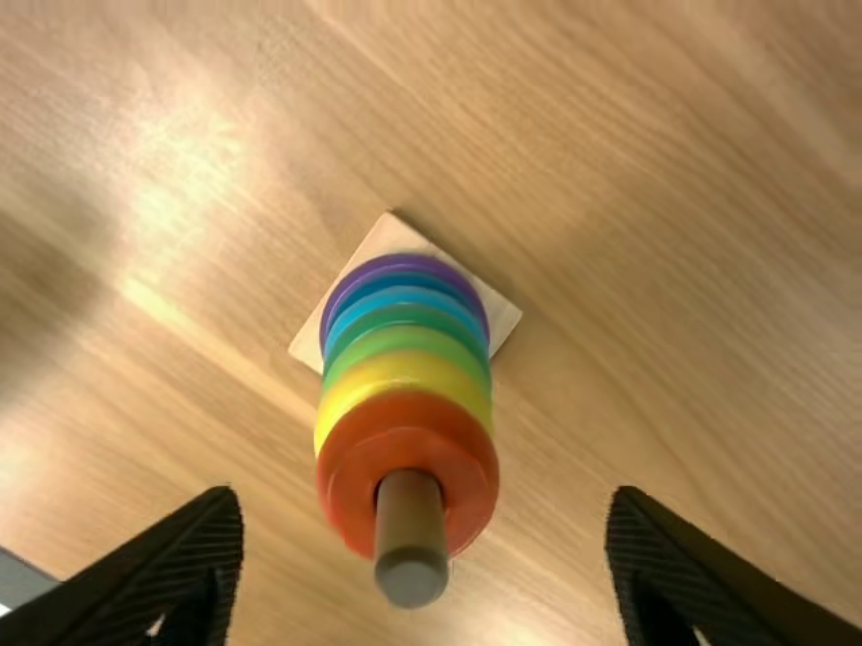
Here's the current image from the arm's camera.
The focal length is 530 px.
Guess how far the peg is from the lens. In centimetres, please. 10 cm
